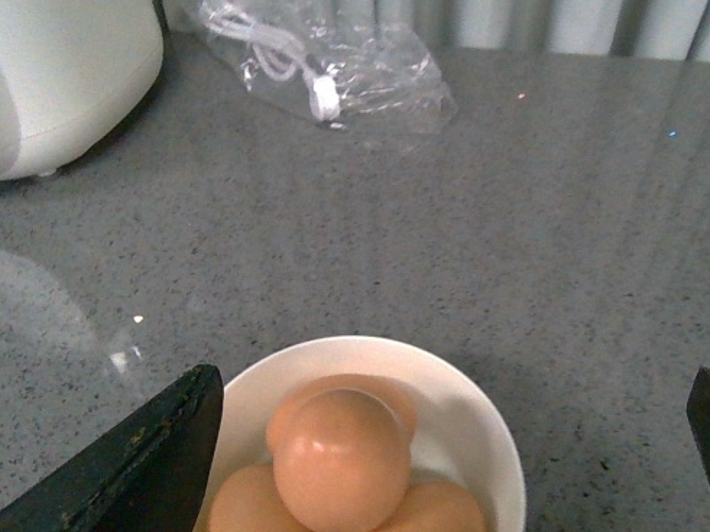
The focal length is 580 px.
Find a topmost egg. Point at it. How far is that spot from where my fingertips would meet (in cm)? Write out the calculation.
Where the fingertips would meet: pixel (445, 385), depth ≈ 10.0 cm
Topmost egg: pixel (343, 457), depth ≈ 16.4 cm
Forward = object depth - fingertip depth = 16.4 - 10.0 = 6.4 cm
Right of the fingertips ≈ -2.4 cm
Down from the fingertips ≈ 3.5 cm
Straight-line distance = sqrt(forward^2 + right^2 + down^2) = sqrt(6.4^2 + (-2.4)^2 + 3.5^2) = 7.7 cm
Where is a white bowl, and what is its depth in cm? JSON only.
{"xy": [508, 467], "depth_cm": 19.7}
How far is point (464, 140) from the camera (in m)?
0.429
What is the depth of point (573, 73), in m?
0.516
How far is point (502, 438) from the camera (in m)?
0.202
